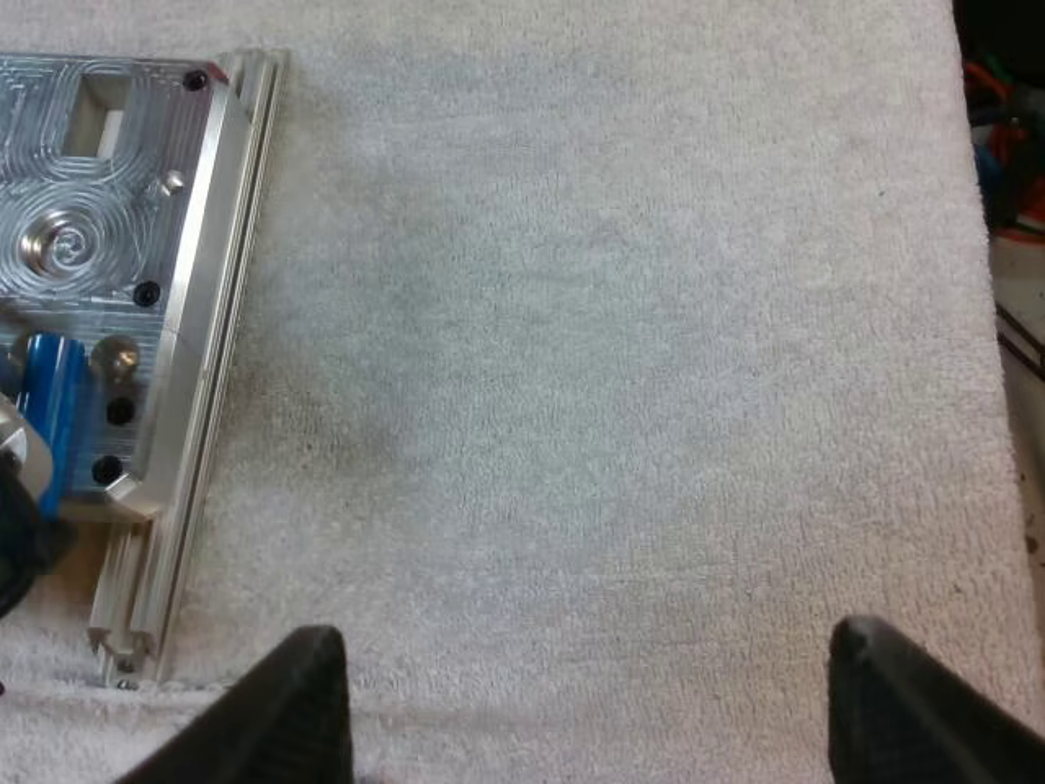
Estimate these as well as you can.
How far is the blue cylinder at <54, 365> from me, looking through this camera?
35.2 cm
